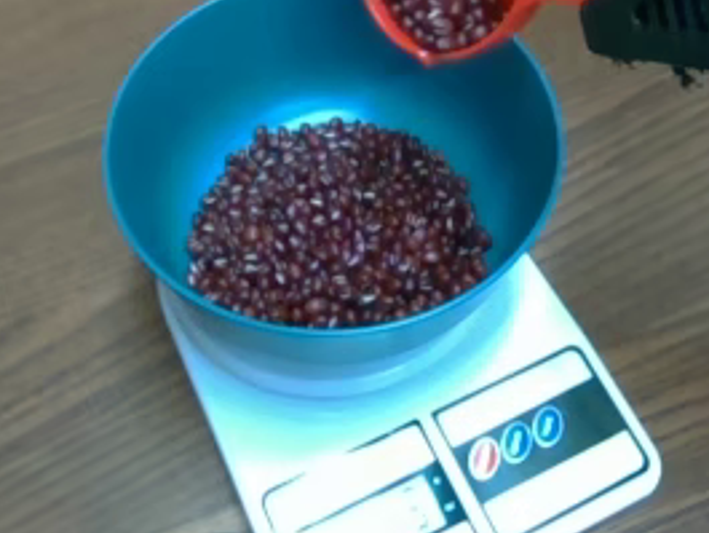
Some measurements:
Tell me the distance between the camera and the spot at (28,220). No need to be exact. Write numbers in words.
Four hundred twenty-two millimetres.

Distance of the spot at (292,437) from the lens? No need to be exact. Write numbers in words.
Three hundred forty millimetres.

How far back from the lens is the spot at (370,237)? No need to be exact. Write numbers in words.
Three hundred forty-nine millimetres.

Check whether the distance from the camera to the spot at (196,145) exceeds 700 millimetres.
Nope.

